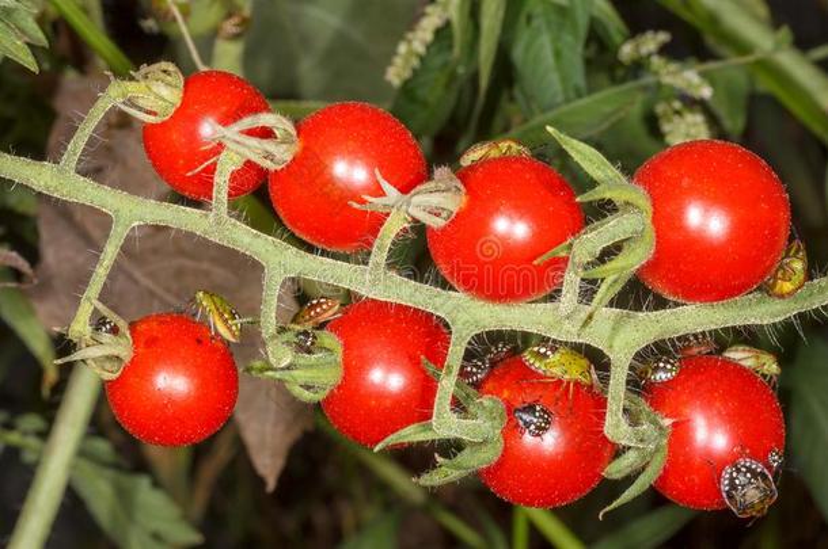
Can you tell if the cluster of cherry tomatoes at 486,266 is more than 50 centimeters away from the camera? Answer in JSON.
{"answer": false}
How far does the ripe red tomato at 713,221 lie from the point of view of this shot, in cm? Answer in JSON.
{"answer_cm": 27.9}
Not the pixel distance, the real one: how far is the ripe red tomato at 713,221 from pixel 33,320, in cm? Answer in JSON.
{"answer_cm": 18.0}
Which is closer: pixel 33,320, pixel 482,281? Answer in JSON.
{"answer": "pixel 482,281"}
Depth estimate for pixel 523,305, please. [cm] Answer in JSON.
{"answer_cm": 28.5}
Could you work out the distance between pixel 482,281 and pixel 523,305, in cm? Answer in JSON.
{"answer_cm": 0.8}
Compute the depth of pixel 709,401 in camera coordinates. [cm] Answer in JSON.
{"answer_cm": 29.3}
If you stretched a string from pixel 709,401 straight to the cluster of cherry tomatoes at 486,266, how long would it be, in cm? Answer in JSON.
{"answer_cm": 4.2}
